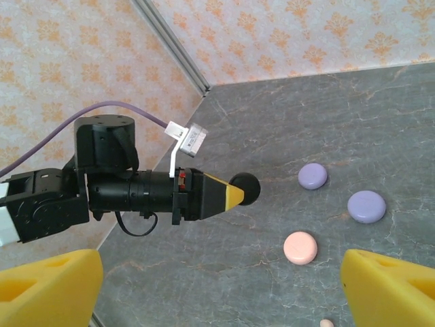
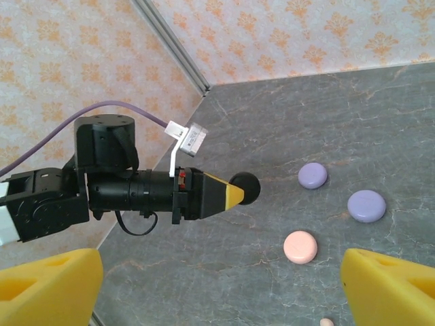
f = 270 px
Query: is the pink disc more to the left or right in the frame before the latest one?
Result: Right
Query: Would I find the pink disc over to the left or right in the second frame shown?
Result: Right
